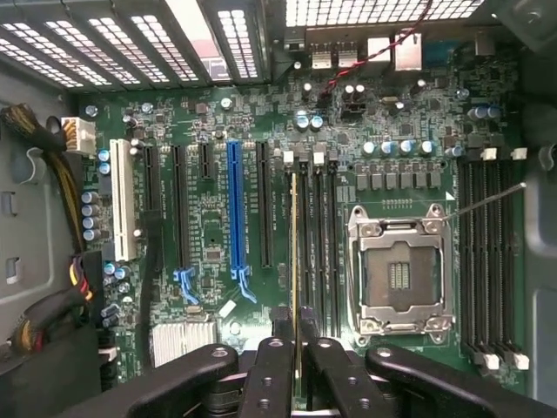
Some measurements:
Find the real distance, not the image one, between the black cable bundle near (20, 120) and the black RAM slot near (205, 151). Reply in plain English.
roughly 0.108 meters

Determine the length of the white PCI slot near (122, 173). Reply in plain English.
Roughly 0.086 meters.

